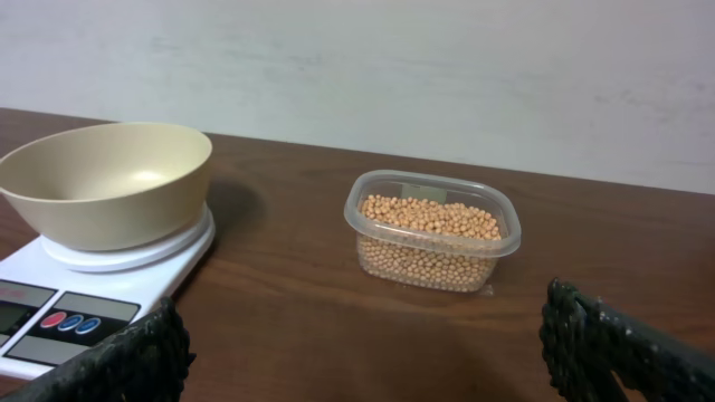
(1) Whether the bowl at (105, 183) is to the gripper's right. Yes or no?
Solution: No
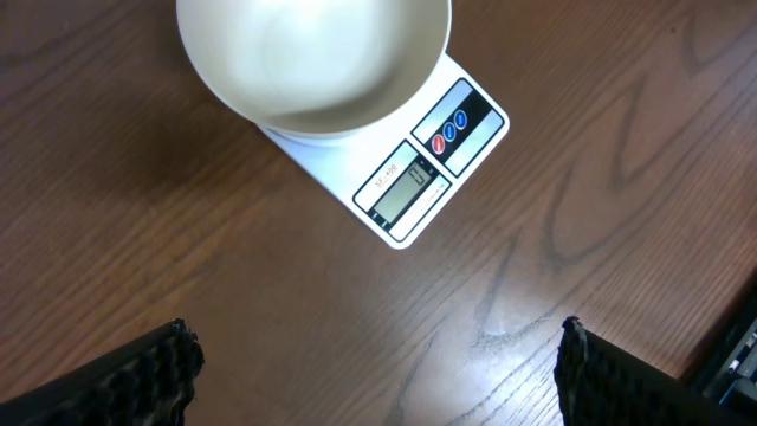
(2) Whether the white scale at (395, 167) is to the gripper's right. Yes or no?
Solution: Yes
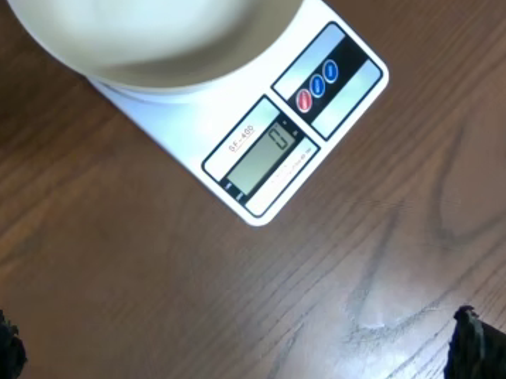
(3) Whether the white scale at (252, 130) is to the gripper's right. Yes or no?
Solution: Yes
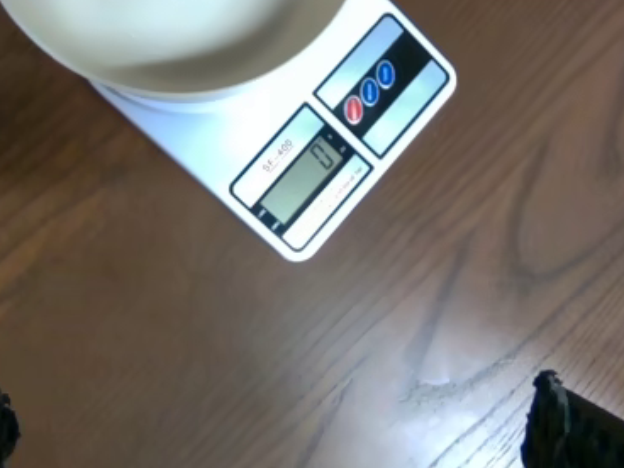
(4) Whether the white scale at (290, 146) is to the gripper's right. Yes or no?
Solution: Yes
